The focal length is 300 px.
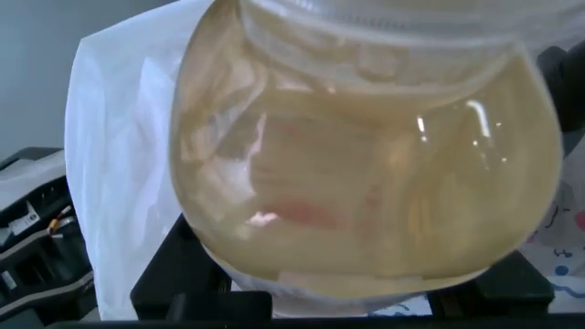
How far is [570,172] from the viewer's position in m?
0.23

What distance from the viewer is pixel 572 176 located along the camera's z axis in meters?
0.22

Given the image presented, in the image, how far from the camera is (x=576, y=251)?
0.20 m
